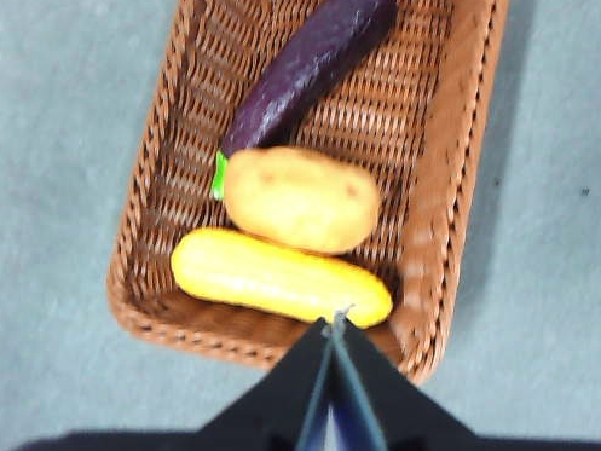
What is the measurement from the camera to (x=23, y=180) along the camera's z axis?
41.2 cm

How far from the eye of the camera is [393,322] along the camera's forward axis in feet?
1.046

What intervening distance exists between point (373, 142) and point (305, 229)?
0.091 metres

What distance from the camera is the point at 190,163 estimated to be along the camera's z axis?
34.9 centimetres

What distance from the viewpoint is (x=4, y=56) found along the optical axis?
0.434 meters

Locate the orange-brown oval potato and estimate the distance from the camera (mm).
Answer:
(302,198), 294 mm

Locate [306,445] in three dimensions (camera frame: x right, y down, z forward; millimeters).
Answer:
(1, 34, 85)

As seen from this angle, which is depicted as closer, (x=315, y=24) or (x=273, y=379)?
(x=273, y=379)

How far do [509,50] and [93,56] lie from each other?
298 mm

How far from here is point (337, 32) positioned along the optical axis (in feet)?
1.079

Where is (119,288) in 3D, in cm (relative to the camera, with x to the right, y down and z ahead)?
(-10.1, 3.5, 31.5)

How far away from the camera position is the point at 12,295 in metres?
0.399

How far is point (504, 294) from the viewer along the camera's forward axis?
331 millimetres

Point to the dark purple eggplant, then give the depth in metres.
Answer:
(312,59), 0.331 metres

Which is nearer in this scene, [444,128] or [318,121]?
[444,128]

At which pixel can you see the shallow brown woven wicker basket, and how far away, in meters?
(318,140), 0.361 meters

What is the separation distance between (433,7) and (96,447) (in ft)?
1.199

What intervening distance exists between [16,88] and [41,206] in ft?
0.312

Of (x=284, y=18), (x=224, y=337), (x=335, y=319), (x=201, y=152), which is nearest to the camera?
(x=335, y=319)

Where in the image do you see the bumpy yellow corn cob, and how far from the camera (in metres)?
(279, 278), 0.308 metres

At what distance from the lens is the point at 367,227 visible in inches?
12.18
